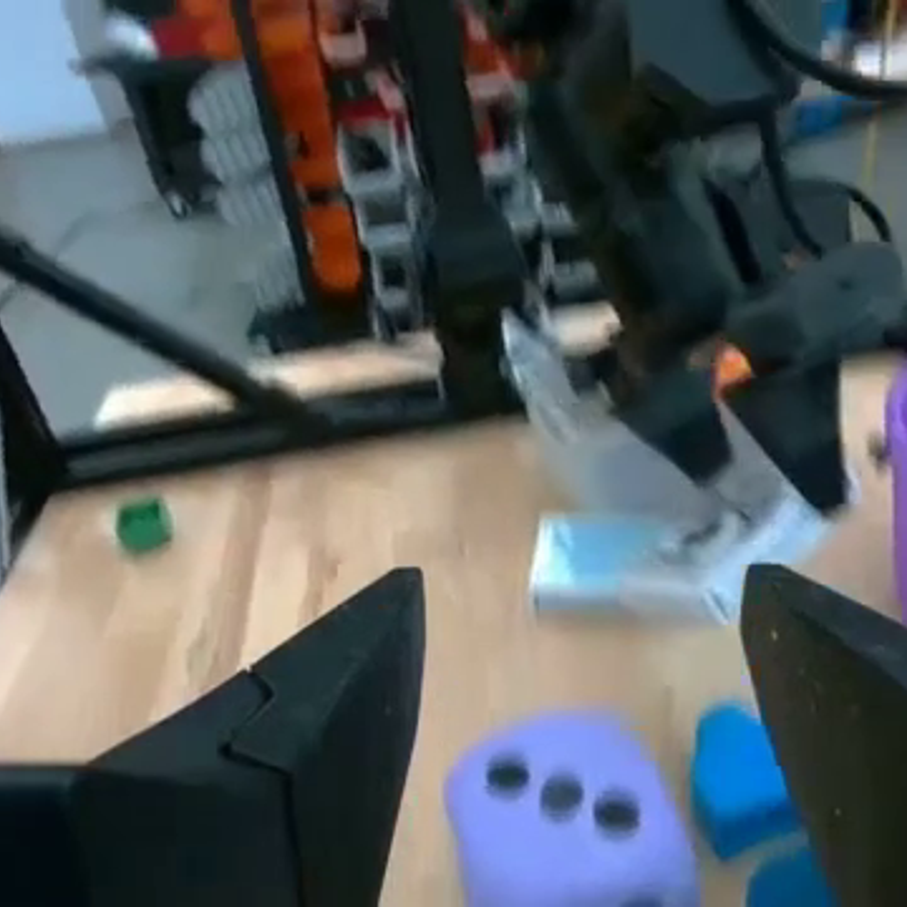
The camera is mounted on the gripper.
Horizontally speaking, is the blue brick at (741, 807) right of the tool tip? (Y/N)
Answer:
Y
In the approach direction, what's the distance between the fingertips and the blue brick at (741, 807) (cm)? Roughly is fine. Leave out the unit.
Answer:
17
